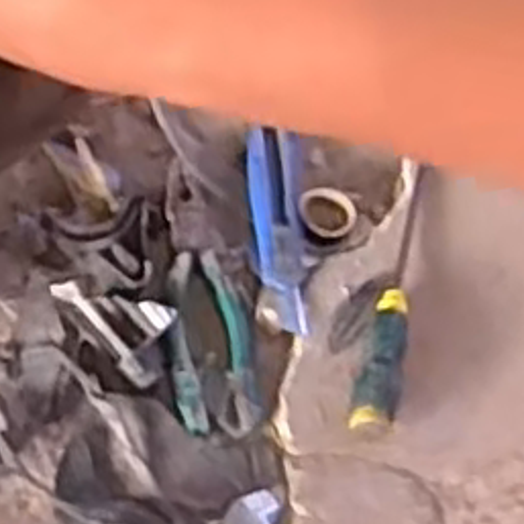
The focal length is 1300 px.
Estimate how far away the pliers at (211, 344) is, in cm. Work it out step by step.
Edges: (206, 251), (229, 435)
Real size across the line of sight ≈ 12.4 cm
Apparent size = sqrt((229 - 206)^2 + (435 - 251)^2) = 185 px
Distance = focal length * real size / apparent size = 1300 * 12.4 / 185 = 87.1 cm
